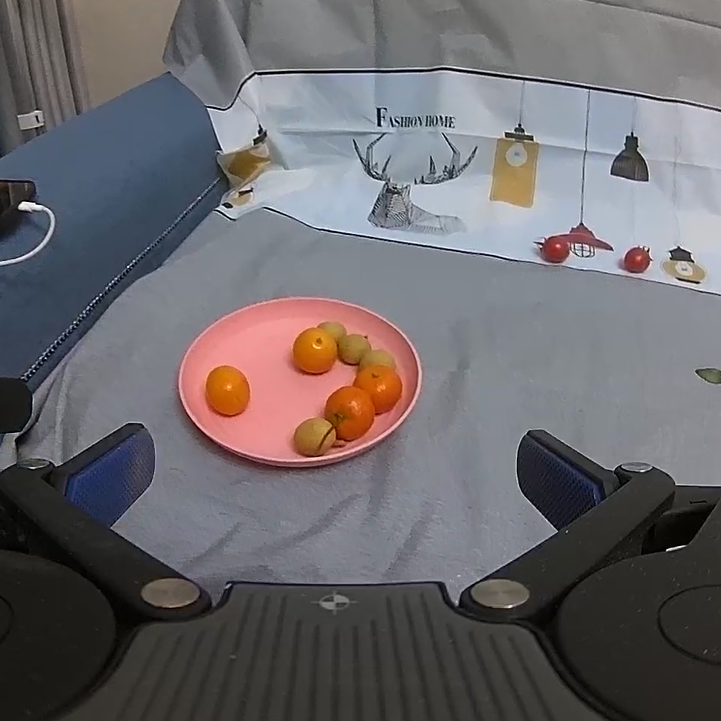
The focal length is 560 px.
A person stands in front of the camera, facing it. Which of their hands, right or left, is nearer to the round pink plate at pixel (252, 340)?
Options: right | left
right
If the round pink plate at pixel (252, 340) were nudged away from the picture's centre line, which way would it travel, left or right?
Options: left | right
left
